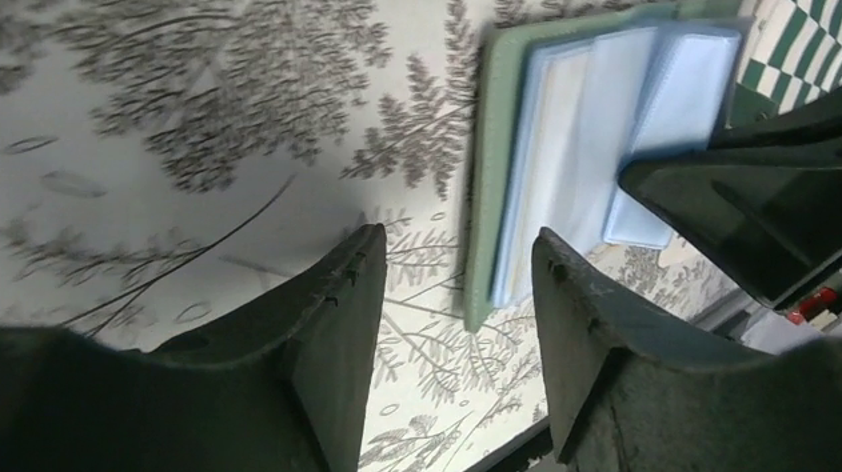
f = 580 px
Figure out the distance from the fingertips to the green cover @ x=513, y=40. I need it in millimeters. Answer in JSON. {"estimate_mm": 57}
